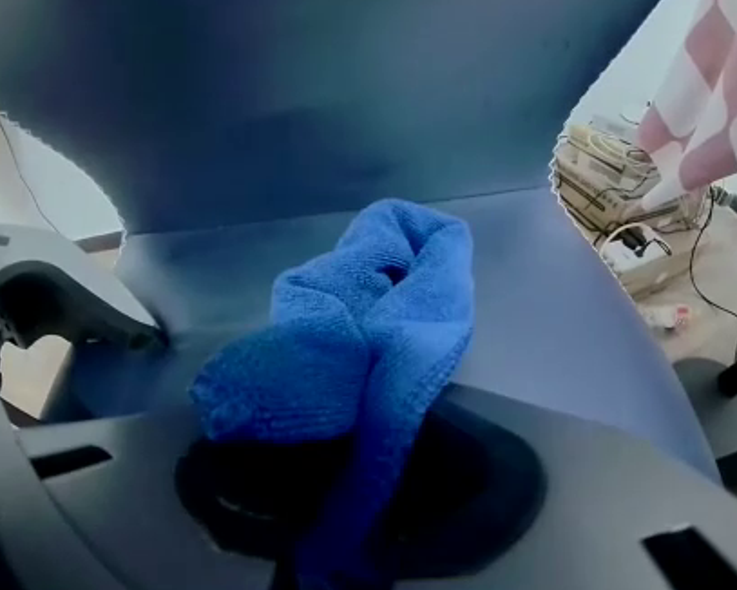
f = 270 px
Q: Estimate the distance from the camera to the backrest at (323, 11). [inches] A rough figure will do. Digits only.
A: 3
Q: Is it the dark blue seat at (558, 301) or the bright blue microfibre cloth at (363, 315) that's closer to the camera?
A: bright blue microfibre cloth
Q: I'd like the distance from the camera to the spot at pixel (413, 303). [inches] A rough figure will do. Digits only.
A: 4
Q: If I'm looking through this camera, how far away is the spot at pixel (583, 71)? [inches] A rough figure will do. Digits only.
A: 4
Q: Give me the depth of the spot at pixel (314, 418). [inches] A rough figure will do. Digits only.
A: 3
Q: How long would a straight line from the bright blue microfibre cloth at (363, 315) to the backrest at (323, 11) be? [inches] A rough figure will do. Digits only.
A: 6
